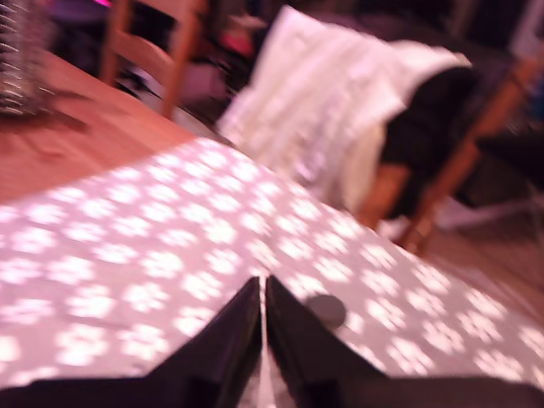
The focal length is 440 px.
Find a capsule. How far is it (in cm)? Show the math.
Pixel: (326, 310)
Edge pixels: (315, 295), (342, 323)
Apparent size = sqrt((342 - 315)^2 + (323 - 295)^2) = 39 px
Physical size ≈ 2.9 cm
Distance from the camera = focal length * physical size / apparent size = 440 * 2.9 / 39 = 32.7 cm
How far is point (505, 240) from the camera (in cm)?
195.1
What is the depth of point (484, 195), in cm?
214.2
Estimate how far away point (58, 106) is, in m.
0.684
